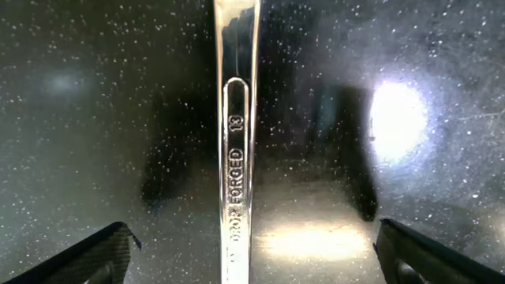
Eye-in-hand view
Relative to the gripper's current aim, how far over and up or down is the wrench located at (237, 158)? Answer in centimetres. Answer in JSON. Positive means left and up.
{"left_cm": 0.4, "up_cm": 2.9}

How far is the wrench located at (237, 158) in front of your fingers, counting only the gripper's forward direction? Answer in centimetres. Answer in JSON.
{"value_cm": 1.0}

